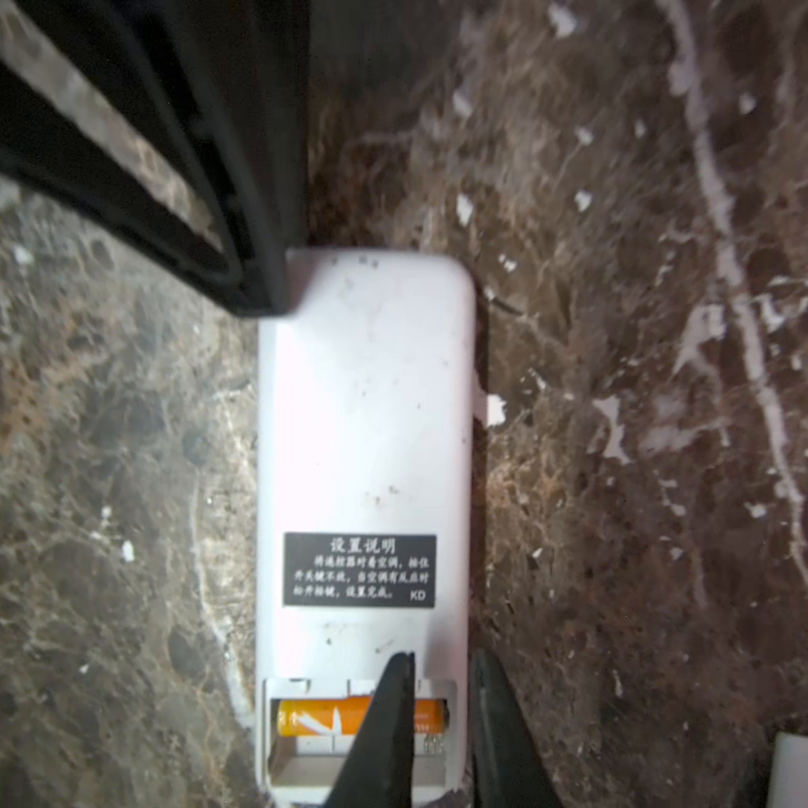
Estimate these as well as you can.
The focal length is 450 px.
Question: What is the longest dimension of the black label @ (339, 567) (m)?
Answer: approx. 0.037 m

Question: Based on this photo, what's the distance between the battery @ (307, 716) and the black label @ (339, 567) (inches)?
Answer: approx. 1.5 in

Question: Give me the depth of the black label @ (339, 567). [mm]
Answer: approx. 110 mm

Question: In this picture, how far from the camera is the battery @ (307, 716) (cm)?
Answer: approx. 11.4 cm

